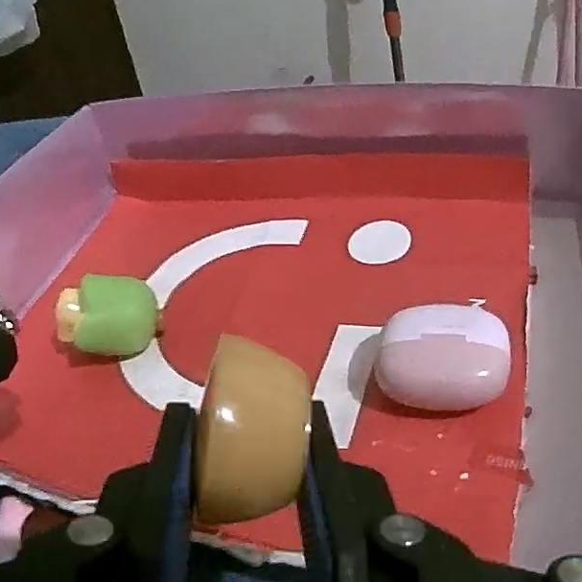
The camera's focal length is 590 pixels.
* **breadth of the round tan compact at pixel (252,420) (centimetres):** 2
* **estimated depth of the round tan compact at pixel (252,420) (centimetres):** 10
